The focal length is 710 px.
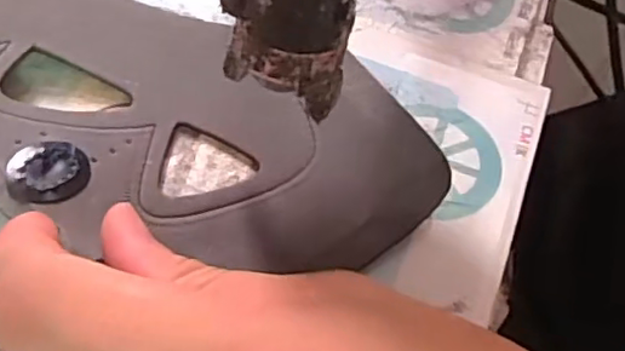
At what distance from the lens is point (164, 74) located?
0.757ft

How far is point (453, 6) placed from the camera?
0.26 meters

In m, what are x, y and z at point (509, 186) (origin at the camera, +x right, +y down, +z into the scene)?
(0.058, 0.003, 0.229)

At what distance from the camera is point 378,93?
23.1 centimetres

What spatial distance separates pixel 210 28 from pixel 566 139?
1.096 ft

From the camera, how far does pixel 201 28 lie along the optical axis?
243mm

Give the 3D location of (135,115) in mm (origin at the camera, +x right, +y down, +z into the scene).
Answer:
(-57, -19, 221)

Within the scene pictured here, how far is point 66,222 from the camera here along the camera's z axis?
0.19 metres

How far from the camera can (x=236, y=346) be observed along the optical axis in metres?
0.12

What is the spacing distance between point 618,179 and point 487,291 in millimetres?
262

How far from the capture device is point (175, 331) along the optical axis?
0.401 feet

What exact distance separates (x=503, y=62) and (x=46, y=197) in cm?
15.7

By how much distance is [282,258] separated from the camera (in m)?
0.20

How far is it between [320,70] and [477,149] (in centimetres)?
7.3

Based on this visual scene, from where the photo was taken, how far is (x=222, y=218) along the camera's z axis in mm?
208

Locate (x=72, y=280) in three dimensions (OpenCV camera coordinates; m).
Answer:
(-0.044, 0.019, 0.127)

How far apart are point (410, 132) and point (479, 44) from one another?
5.4cm

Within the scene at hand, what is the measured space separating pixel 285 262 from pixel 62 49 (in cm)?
10.1
